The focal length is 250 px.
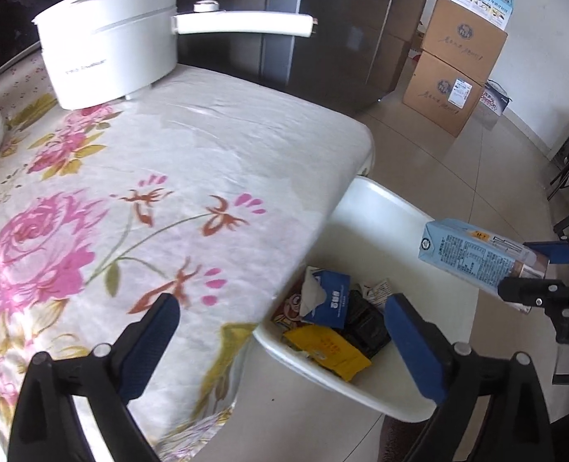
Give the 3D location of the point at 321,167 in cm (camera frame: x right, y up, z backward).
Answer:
(3.4, 5.8, -22.5)

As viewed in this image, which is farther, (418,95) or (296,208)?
(418,95)

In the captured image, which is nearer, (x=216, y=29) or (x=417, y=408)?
(x=417, y=408)

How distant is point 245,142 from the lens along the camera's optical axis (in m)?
0.23

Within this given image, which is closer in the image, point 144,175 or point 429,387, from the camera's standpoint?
point 429,387

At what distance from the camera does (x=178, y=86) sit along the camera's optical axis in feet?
0.97

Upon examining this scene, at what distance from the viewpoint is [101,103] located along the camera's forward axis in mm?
261

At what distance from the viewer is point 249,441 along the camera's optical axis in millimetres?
320

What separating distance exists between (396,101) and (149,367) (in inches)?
50.21

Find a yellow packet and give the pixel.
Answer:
(329,348)

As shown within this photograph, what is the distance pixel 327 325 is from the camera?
1.176 feet

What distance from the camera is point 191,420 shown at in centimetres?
12.2

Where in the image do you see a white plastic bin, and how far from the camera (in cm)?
(332, 379), 17.3 cm

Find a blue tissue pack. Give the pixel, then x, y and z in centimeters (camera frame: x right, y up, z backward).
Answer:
(329, 301), at (7.0, -10.8, -37.6)

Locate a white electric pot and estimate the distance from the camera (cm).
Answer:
[110, 49], 19.3 cm

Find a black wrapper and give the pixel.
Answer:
(365, 321)

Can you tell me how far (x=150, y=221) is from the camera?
17.3cm

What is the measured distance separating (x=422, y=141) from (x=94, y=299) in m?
1.06

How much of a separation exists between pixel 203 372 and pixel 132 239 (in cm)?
10.6

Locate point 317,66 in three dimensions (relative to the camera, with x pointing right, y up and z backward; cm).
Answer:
(6.8, 33.1, -43.3)

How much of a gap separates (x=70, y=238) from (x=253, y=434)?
403mm

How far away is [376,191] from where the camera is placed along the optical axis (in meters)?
0.29

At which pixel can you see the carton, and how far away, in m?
(470,255), 0.159 m
